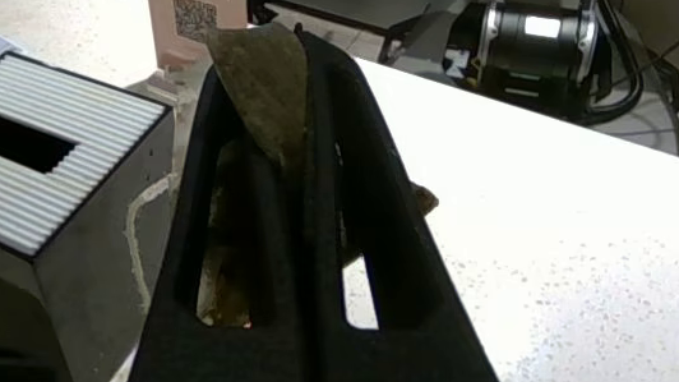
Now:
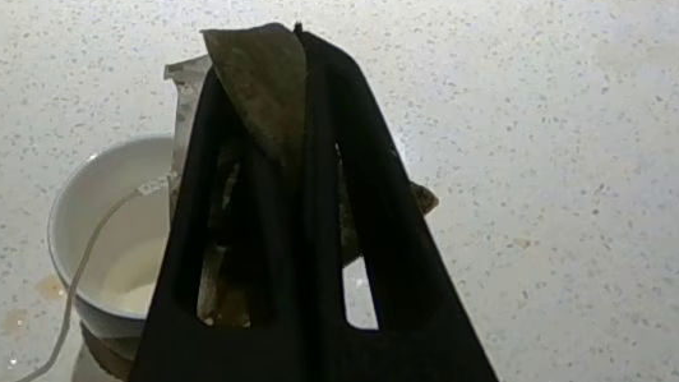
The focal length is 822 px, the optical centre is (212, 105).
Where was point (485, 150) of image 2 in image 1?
out of view
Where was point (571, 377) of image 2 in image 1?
out of view
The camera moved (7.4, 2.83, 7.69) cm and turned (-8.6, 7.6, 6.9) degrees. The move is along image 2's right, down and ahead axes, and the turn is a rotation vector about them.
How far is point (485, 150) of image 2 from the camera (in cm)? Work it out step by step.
In image 1: out of view, so can't triangulate
Depth by eye ≈ 47.2 cm
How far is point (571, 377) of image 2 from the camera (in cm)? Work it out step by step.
In image 1: out of view, so can't triangulate
Depth by eye ≈ 38.1 cm
